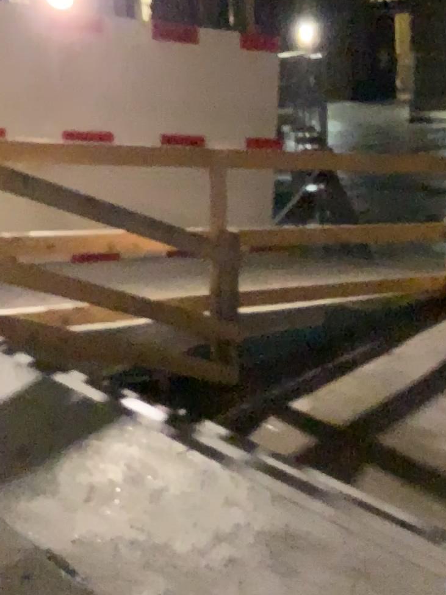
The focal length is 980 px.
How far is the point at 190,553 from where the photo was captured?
2678 millimetres

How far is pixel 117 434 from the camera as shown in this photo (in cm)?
360

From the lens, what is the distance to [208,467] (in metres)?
3.25

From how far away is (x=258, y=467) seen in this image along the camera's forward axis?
3.34m

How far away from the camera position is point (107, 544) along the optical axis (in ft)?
9.08

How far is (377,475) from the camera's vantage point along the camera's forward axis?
15.6 ft
